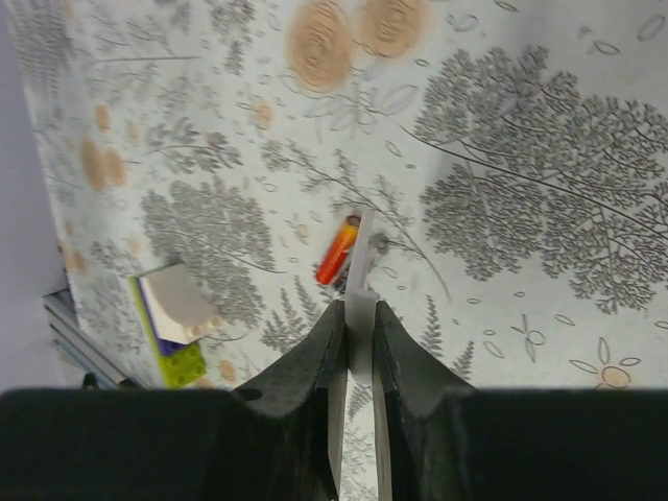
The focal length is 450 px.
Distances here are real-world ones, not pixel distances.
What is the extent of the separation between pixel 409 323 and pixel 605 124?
0.122 meters

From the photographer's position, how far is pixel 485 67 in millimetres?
162

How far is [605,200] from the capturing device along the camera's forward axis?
14.9cm

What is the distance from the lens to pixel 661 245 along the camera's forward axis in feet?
0.464

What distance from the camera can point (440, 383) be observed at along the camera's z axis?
79mm

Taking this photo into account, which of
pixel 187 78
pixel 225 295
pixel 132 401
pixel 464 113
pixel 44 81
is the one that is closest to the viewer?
pixel 132 401

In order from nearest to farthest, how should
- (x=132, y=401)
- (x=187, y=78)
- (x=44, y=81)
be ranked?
1. (x=132, y=401)
2. (x=187, y=78)
3. (x=44, y=81)

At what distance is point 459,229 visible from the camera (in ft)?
0.619

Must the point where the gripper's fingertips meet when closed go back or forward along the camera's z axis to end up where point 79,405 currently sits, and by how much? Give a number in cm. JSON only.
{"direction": "back", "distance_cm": 11.4}

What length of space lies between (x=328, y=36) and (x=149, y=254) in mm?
254

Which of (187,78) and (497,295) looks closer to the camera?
(497,295)

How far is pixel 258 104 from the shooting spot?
0.807ft

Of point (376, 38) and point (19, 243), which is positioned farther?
point (19, 243)

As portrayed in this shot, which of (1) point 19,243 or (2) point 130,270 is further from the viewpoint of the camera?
(1) point 19,243

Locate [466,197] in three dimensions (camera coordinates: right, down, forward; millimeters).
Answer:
(54, -22, 183)

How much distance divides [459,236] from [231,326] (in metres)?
0.201

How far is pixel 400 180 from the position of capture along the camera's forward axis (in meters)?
0.201

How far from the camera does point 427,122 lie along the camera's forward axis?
0.604ft

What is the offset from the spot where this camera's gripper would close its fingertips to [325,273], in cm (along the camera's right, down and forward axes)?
(-1.3, -0.8, 8.9)

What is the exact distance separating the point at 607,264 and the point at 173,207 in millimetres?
282

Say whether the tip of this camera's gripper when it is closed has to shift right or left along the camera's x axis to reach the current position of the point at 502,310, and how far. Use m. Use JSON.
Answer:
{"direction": "right", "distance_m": 0.063}

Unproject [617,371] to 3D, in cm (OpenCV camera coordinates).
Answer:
(10.7, 4.6, 16.2)

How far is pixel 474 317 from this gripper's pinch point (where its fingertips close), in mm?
72

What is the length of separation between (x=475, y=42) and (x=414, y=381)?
0.441 ft

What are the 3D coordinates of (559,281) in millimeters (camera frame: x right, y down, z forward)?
(86, 12, 167)

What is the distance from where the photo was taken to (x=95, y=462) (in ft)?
0.104

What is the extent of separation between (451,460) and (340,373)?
0.225 feet
